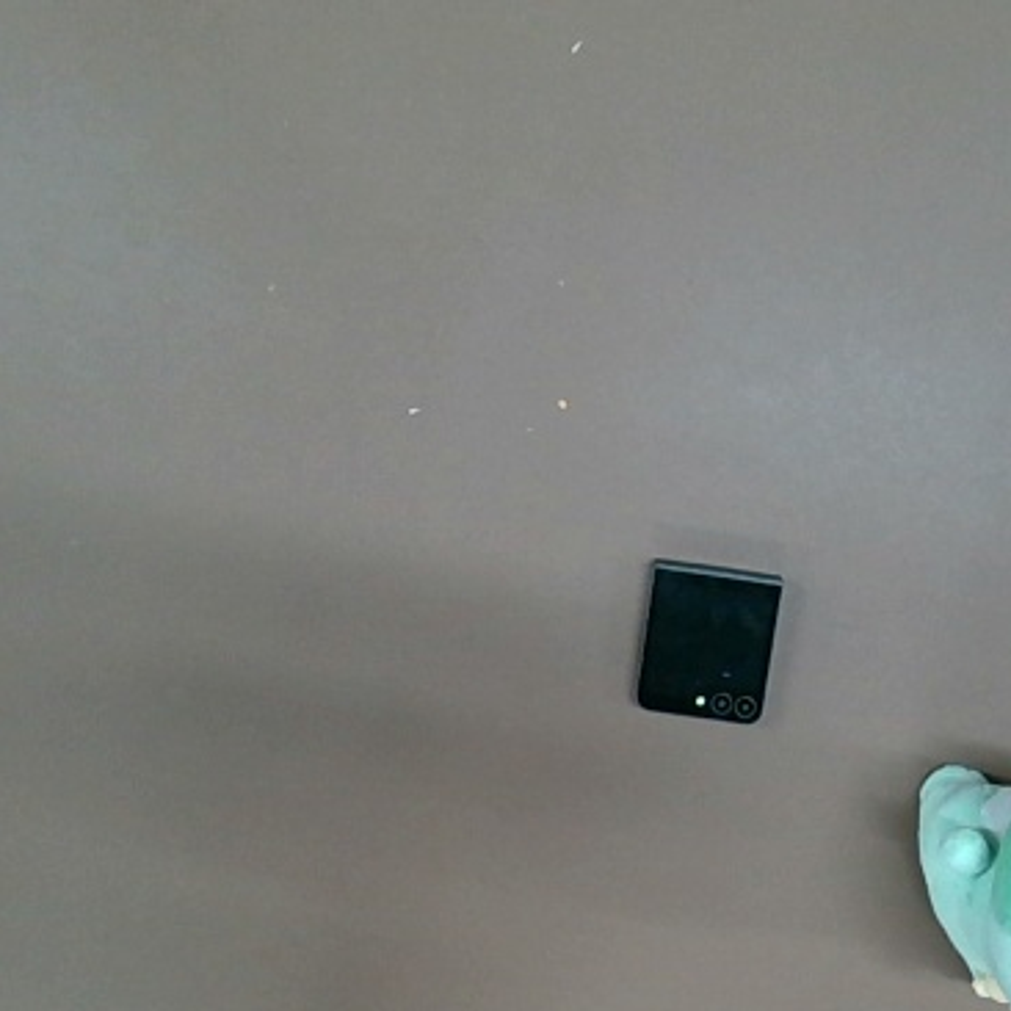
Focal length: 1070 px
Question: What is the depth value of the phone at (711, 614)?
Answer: 59.3 centimetres

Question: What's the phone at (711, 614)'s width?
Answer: 7.1 centimetres

